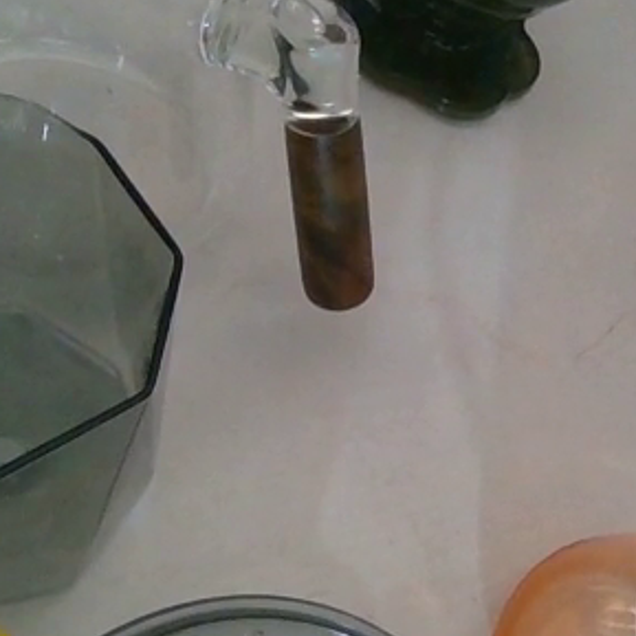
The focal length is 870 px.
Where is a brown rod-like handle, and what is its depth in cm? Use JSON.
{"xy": [333, 236], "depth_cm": 24.3}
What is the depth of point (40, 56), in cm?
29.8
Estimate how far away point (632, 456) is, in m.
0.326
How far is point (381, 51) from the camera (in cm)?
35.3
